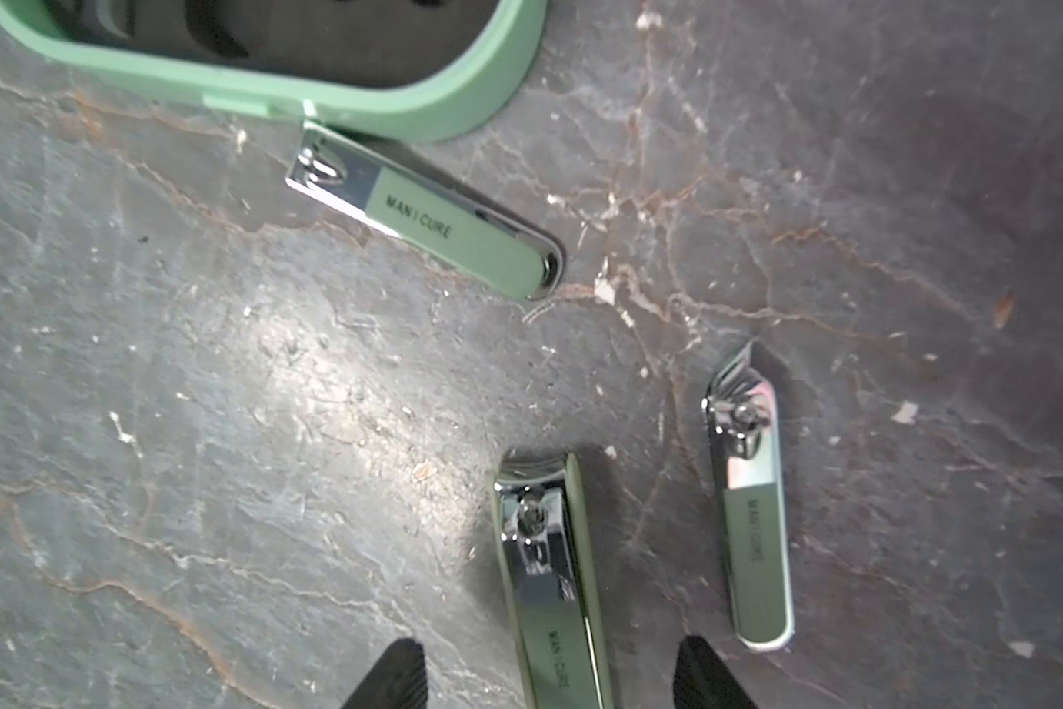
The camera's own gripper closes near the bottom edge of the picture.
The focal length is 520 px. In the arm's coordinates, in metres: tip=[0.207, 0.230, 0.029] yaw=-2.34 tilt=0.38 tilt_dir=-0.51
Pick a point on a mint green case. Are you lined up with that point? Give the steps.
Mint green case: pixel (432, 109)
Going straight down, the gripper lands at: (560, 640)
Error right in the image ≈ -0.024 m
Error up in the image ≈ 0.098 m
Image right, in the arm's axes = (cos(yaw), sin(yaw)) = (cos(-2.34), sin(-2.34)) = (-0.696, -0.718)
Image up, in the arm's axes = (-sin(yaw), cos(yaw)) = (0.718, -0.696)
Move = error right × image right + error up × image up = -0.024 × (-0.696, -0.718) + 0.098 × (0.718, -0.696) = (0.087, -0.051) m
Goal = tip + move = (0.207, 0.230) + (0.087, -0.051) = (0.294, 0.179) m
Length of the move = √(0.087² + (-0.051)²) = 0.101 m
Lined up (within 0.02 m)? 0.101 ≥ 0.02, so no
